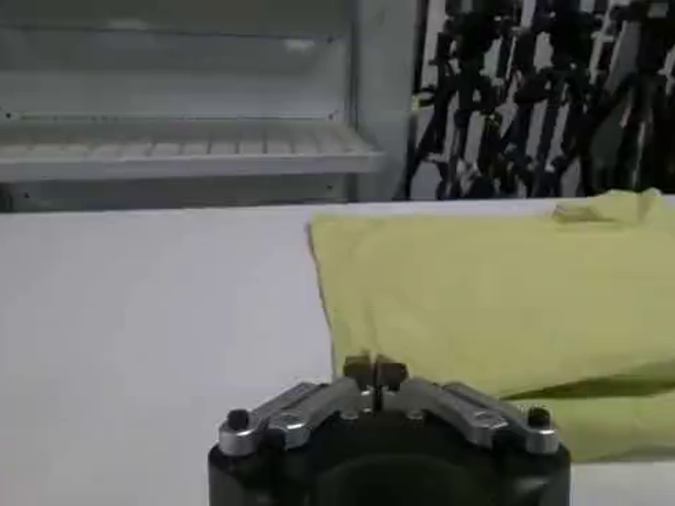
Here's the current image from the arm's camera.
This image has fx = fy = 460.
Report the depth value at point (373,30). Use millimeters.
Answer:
991 millimeters.
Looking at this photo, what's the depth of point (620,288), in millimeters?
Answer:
351 millimeters.
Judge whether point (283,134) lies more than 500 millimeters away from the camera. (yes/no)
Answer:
Yes.
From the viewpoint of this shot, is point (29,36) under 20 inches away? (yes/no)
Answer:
No.
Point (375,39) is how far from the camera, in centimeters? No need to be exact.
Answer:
98 centimeters.
